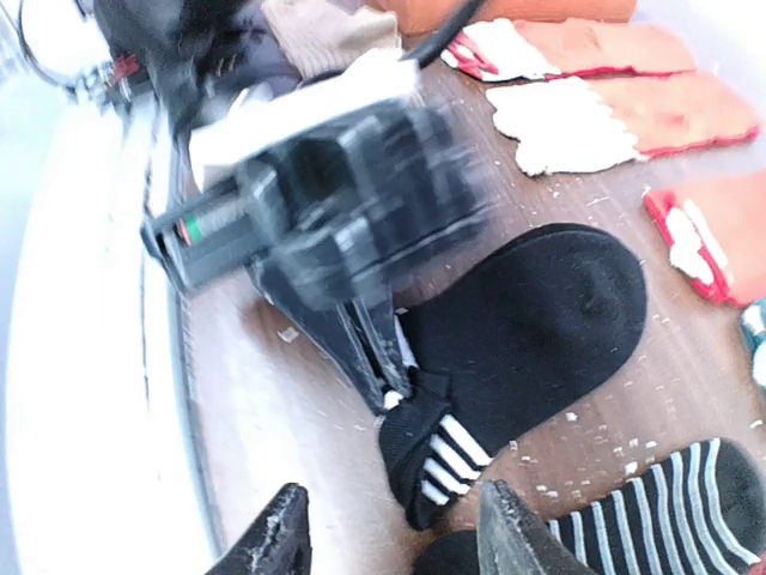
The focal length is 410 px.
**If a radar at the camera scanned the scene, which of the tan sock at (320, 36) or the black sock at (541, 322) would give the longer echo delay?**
the tan sock

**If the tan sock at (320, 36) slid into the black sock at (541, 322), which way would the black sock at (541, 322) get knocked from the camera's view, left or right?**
right

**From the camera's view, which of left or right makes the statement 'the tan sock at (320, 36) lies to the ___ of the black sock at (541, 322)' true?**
left

